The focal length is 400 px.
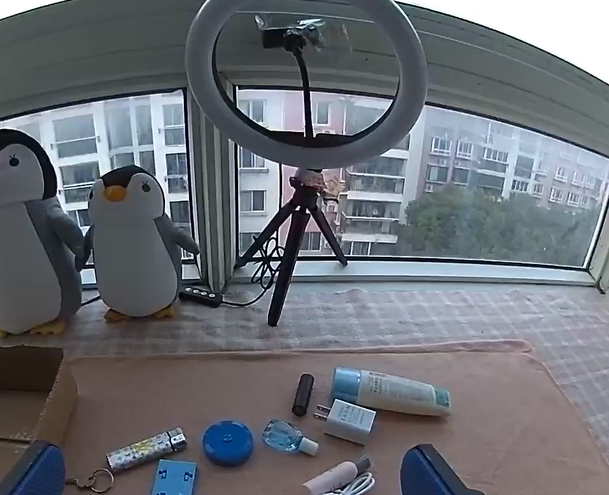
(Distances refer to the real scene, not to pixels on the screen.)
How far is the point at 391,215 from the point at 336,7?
0.37 meters

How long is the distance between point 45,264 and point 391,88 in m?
0.55

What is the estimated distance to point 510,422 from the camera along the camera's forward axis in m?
0.41

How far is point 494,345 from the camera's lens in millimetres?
551

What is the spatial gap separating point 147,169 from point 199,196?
0.10m

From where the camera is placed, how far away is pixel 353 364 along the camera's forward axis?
487 mm

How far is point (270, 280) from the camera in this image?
658mm

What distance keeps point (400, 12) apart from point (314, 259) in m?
0.45

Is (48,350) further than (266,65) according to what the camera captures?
No

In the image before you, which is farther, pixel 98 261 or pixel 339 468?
pixel 98 261

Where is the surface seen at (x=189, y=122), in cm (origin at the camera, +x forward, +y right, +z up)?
(52.6, -15.1, 18.0)

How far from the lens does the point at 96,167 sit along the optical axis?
0.55 meters

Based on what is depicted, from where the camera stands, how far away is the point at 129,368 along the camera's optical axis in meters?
0.44

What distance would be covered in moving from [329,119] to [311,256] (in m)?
0.24

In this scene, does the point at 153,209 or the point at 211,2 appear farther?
the point at 153,209

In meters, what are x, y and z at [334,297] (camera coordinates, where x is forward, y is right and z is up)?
(0.633, 0.048, -0.079)

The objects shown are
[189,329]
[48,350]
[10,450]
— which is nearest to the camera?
[10,450]

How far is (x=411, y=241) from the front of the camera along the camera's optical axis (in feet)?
2.39

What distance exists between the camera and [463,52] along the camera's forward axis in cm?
51.3

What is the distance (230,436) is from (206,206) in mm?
332

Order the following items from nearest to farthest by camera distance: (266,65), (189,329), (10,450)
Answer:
1. (10,450)
2. (266,65)
3. (189,329)

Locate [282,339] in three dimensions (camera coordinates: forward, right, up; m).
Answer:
(0.524, -0.029, -0.122)

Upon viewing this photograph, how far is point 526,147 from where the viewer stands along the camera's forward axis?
0.69 metres
